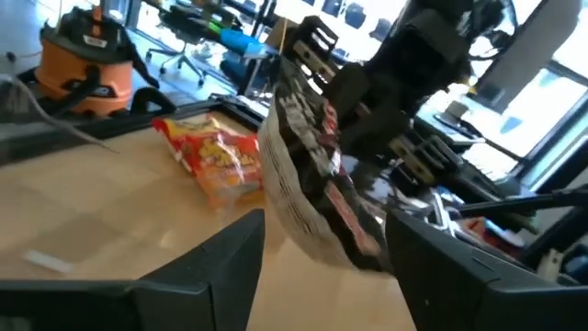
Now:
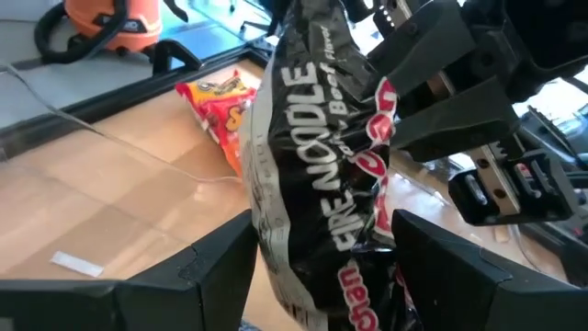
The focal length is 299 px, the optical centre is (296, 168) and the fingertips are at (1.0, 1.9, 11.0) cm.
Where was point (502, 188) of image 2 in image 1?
[419, 166]
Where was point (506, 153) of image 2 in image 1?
[414, 144]
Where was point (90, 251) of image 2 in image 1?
[62, 251]
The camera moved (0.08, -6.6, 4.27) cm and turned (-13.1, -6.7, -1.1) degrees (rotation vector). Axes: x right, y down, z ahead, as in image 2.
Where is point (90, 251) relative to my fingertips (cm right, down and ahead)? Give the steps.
Same point in image 1: (62, 251)
Lens distortion: small
With the camera's turn undone = (62, 251) rotated by (13.1, 6.7, 1.1) degrees = (119, 173)
Disparity in y = 173 - 251 = -78 px
Pixels from centre = 173 - 168 = 5 px
Depth = (focal length * move down - pixels from centre * move ahead) / disparity = (299 * (-6.6) - 5 * 4.27) / (-78) = (-1973.4 - 21.35) / (-78) = -1994.75 / (-78) = 25.6 cm
Right of the camera ~ -18.0 cm
Down from the camera ~ 7.2 cm
Offset = (right, down, depth) - fingertips = (-18.0, 7.2, 25.6) - (1.0, 1.9, 11.0) = (-19.0, 5.3, 14.6) cm
Between the fingers? no
